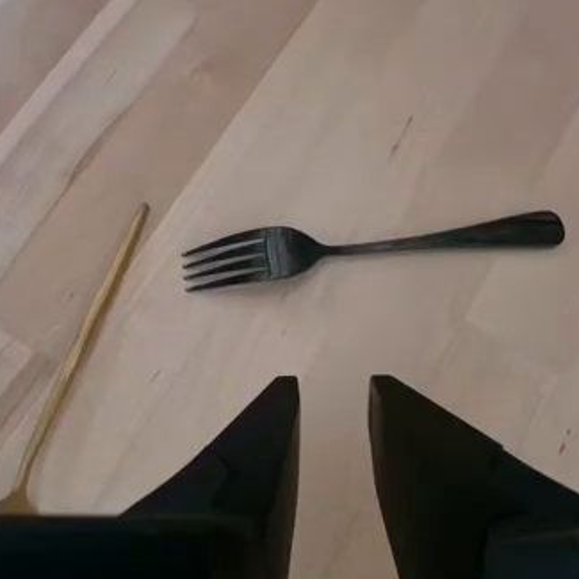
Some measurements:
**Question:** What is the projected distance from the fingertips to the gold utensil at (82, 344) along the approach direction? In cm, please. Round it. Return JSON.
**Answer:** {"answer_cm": 13}

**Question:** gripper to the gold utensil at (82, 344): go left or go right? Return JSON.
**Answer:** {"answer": "left"}

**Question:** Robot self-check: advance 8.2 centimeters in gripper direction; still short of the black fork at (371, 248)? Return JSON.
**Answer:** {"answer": true}

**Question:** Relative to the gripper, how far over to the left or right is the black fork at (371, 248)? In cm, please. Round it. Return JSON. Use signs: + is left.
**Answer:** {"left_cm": -3}

